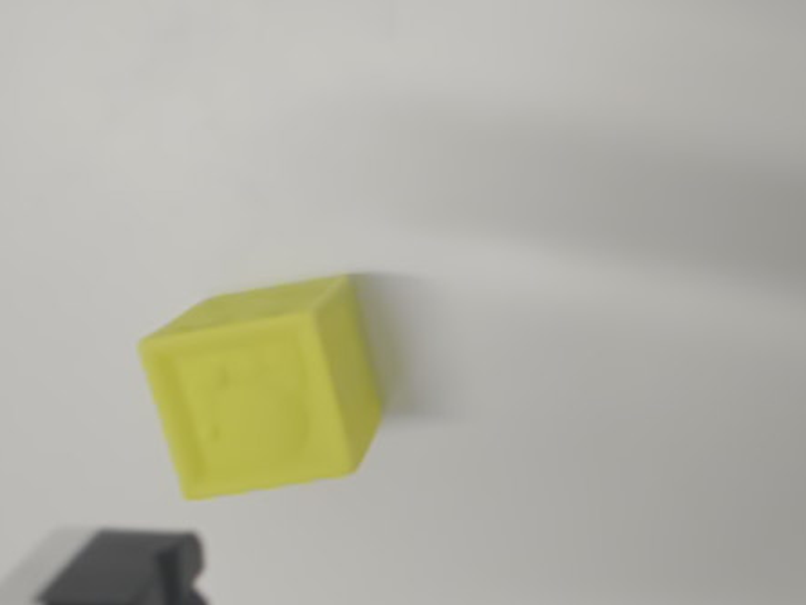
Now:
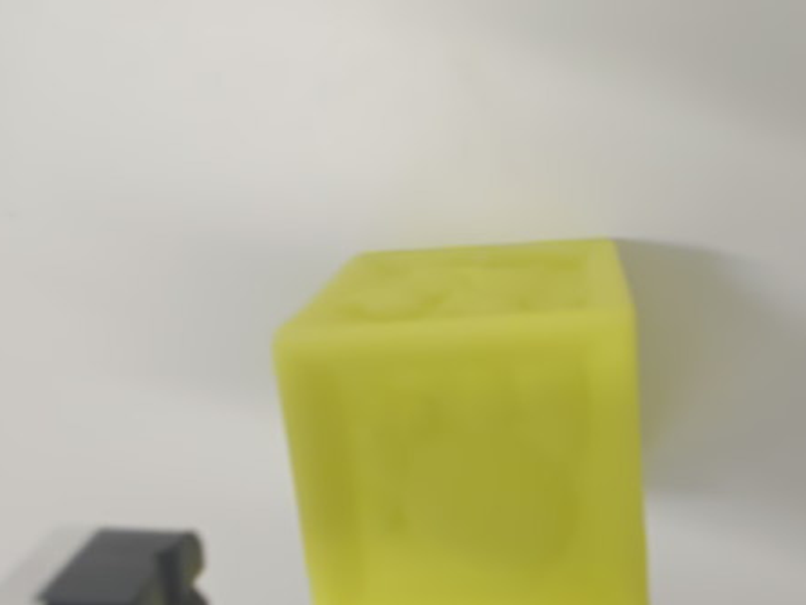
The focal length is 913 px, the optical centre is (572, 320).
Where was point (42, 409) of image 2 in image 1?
[37, 409]
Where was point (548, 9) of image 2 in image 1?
[288, 153]
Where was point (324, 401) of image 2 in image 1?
[169, 374]
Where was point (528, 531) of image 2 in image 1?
[284, 431]
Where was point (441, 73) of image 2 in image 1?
[235, 193]
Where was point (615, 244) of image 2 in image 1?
[348, 276]
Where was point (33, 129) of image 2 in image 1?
[15, 250]
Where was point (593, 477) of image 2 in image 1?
[313, 399]
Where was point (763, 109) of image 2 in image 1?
[418, 193]
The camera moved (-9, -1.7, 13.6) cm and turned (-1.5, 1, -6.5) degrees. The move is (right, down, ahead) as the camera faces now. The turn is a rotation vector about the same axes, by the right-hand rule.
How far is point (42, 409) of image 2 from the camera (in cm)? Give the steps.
In image 1: (37, 409)
Lens distortion: small
Corrected for the turn = (37, 409) rotated by (1.5, -1, 6.5) degrees = (11, 323)
Parallax in y = 323 - 409 = -86 px
Pixels from centre = 323 - 320 = 3 px
Depth = (focal length * move down - pixels from centre * move ahead) / parallax = (913 * (-1.7) - 3 * 13.6) / (-86) = (-1552.1 - 40.8) / (-86) = -1592.9 / (-86) = 18.5 cm
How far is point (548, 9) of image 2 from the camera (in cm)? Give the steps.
In image 1: (288, 153)
Lens distortion: small
Corrected for the turn = (288, 153) rotated by (1.5, -1, 6.5) degrees = (291, 95)
Parallax in x = 291 - 548 = -257 px
Pixels from centre = 291 - 572 = -281 px
Depth = (focal length * move right - pixels from centre * move ahead) / parallax = (913 * (-9) - (-281) * 13.6) / (-257) = (-8217 - (-3821.6)) / (-257) = -4395.4 / (-257) = 17.1 cm
